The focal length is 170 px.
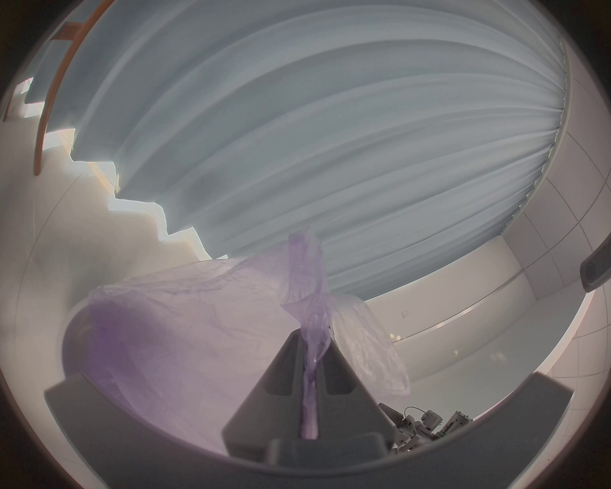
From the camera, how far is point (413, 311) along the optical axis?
159.2 centimetres

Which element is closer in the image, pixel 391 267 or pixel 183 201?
pixel 183 201

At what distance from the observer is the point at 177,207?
46.4 cm

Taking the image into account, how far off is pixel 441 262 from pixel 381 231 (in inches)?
46.53

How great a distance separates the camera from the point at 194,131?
0.939 ft

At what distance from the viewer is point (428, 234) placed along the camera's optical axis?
35.41 inches

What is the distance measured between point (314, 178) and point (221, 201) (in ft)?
1.00

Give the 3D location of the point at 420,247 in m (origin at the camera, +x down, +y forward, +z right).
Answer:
(0.019, 0.987, 0.788)

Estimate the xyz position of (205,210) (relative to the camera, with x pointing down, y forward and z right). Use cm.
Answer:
(-10.5, 45.2, -30.4)

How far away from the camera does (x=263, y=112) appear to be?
1.086 feet

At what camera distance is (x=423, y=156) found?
0.47 metres

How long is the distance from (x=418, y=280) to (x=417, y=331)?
1.907 feet

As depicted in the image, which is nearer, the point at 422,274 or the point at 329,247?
the point at 329,247

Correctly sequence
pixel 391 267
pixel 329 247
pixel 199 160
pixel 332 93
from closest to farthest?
1. pixel 332 93
2. pixel 199 160
3. pixel 329 247
4. pixel 391 267

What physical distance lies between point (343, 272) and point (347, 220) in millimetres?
473

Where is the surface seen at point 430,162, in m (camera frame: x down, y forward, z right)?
(-0.301, 0.476, 0.457)

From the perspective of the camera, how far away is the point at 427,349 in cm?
135.1

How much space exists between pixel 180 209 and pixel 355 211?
0.66m

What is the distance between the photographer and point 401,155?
472 mm

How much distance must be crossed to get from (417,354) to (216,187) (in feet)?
7.27

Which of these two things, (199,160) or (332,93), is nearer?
(332,93)

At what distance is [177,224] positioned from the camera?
476 millimetres

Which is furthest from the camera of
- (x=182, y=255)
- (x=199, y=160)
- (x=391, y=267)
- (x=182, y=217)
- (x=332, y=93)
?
(x=391, y=267)
